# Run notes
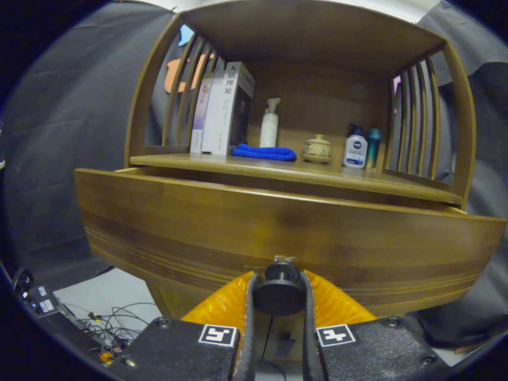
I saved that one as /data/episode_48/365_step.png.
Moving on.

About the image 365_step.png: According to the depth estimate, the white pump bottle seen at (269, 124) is 20.0 inches from the camera.
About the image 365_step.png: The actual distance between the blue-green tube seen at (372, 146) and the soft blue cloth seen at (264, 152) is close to 12.8 inches.
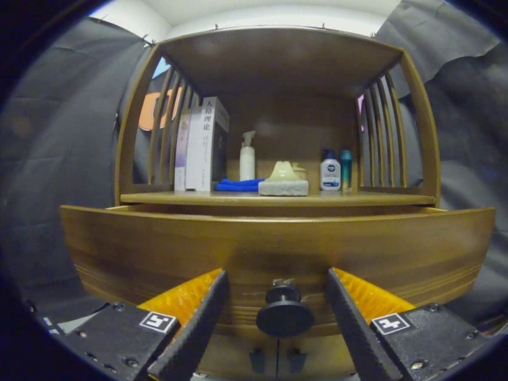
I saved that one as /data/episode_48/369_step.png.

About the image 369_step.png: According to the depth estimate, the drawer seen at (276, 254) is 5.8 inches from the camera.
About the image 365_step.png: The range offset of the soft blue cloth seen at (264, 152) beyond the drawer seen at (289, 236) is 11.6 inches.
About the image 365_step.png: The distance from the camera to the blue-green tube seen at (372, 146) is 19.2 inches.
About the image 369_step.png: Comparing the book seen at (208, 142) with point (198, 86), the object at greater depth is point (198, 86).
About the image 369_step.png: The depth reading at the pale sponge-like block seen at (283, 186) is 10.5 inches.
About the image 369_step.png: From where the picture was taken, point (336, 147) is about 23.0 inches away.
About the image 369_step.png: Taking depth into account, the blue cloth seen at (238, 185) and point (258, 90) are 15.2 inches apart.
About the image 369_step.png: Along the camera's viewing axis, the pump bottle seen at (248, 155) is 22.1 inches out.
